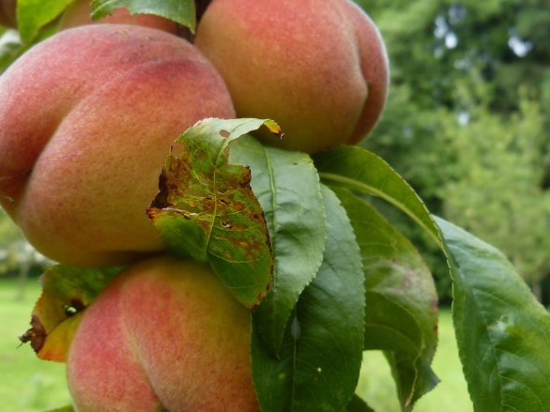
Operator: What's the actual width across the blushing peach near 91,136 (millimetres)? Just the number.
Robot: 73
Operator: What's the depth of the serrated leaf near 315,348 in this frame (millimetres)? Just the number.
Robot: 278
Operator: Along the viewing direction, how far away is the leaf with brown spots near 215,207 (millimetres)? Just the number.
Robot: 266
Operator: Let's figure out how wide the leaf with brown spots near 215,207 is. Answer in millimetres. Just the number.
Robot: 28
